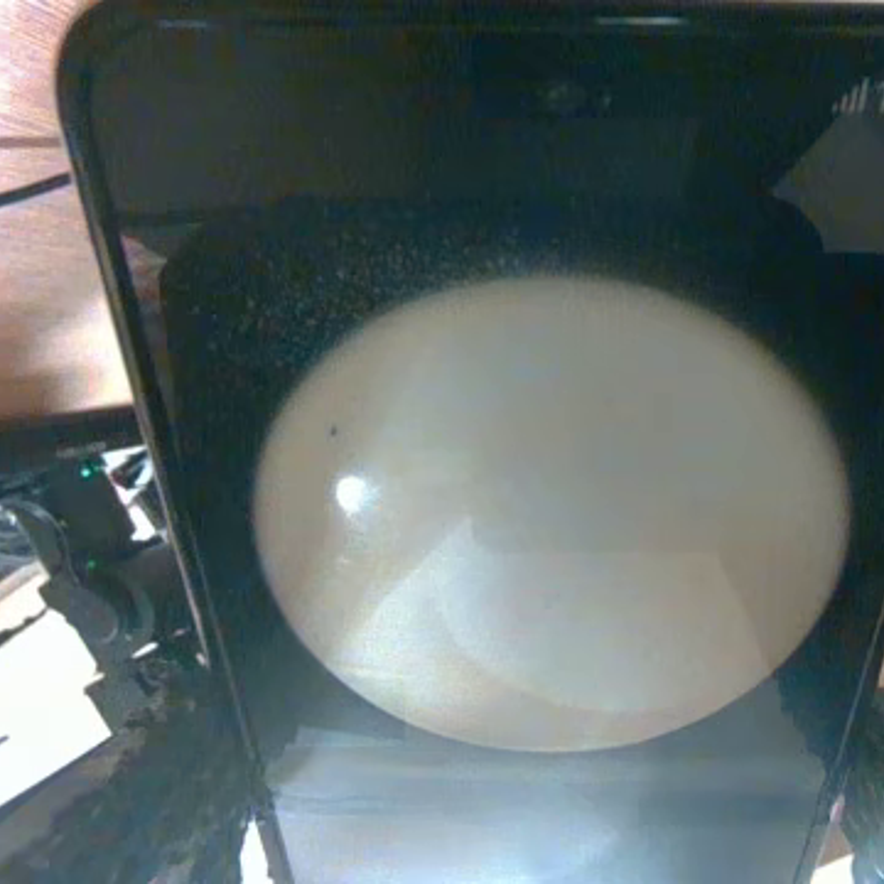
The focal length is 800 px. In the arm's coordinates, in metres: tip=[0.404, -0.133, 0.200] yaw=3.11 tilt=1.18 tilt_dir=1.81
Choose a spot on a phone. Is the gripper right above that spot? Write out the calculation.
Phone: at (556, 259)
Going straight down, the gripper lands at: (553, 725)
Error right in the image ~ 0.026 m
Error up in the image ~ 0.031 m
Image right, in the arm's axes = (cos(yaw), sin(yaw)) = (cos(3.11), sin(3.11)) = (-1.000, 0.032)
Image up, in the arm's axes = (-sin(yaw), cos(yaw)) = (-0.032, -1.000)
Move = error right * image right + error up * image up = 0.026 * (-1.000, 0.032) + 0.031 * (-0.032, -1.000) = (-0.027, -0.030) m
Target = tip + move = (0.404, -0.133) + (-0.027, -0.030) = (0.377, -0.163) m
Length of the move = sqrt((-0.027)**2 + (-0.030)**2) = 0.040 m
Lined up (within 0.02 m)? 0.040 >= 0.02, so no
